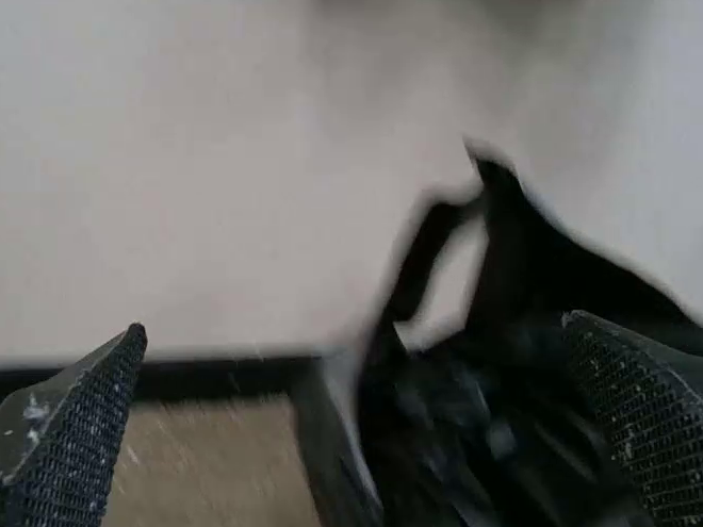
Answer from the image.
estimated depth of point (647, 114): 581mm.
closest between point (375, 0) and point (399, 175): Point (375, 0).
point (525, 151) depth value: 553mm.
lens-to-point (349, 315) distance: 592mm.
